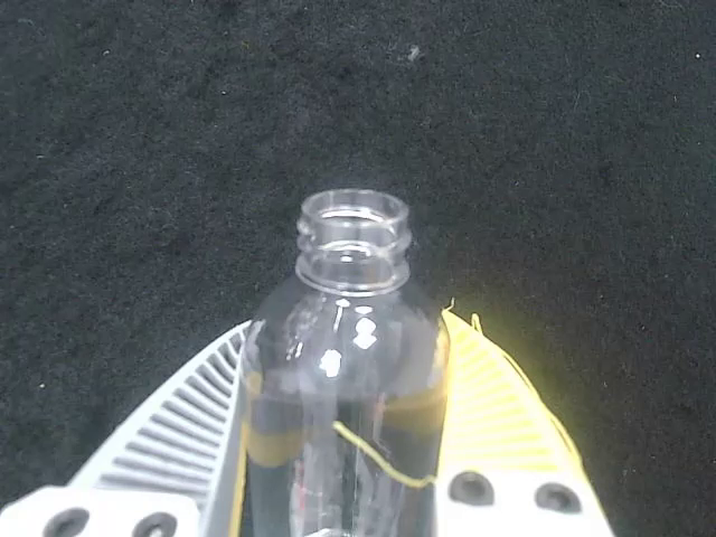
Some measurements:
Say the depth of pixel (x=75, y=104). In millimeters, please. about 185 millimeters
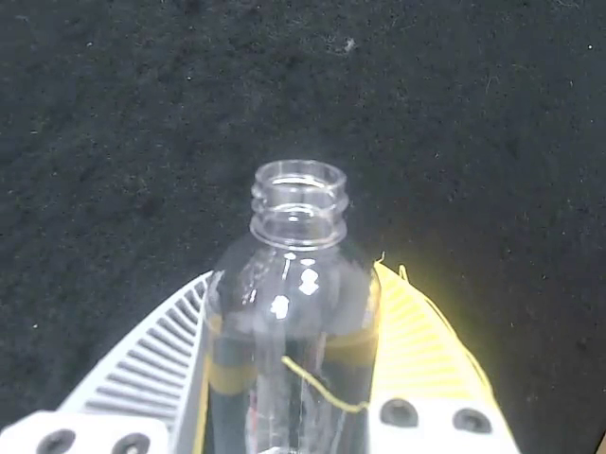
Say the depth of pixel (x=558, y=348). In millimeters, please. about 213 millimeters
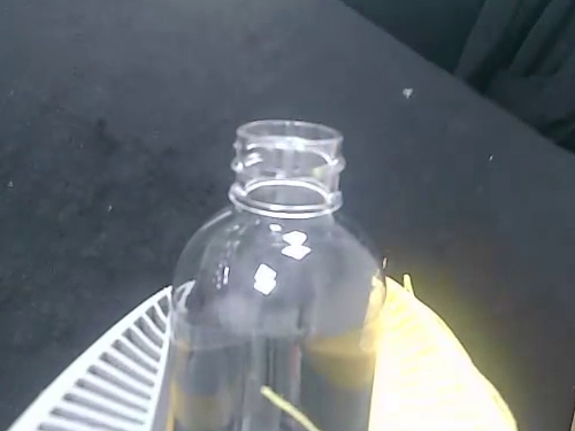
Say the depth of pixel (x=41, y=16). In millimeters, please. about 332 millimeters
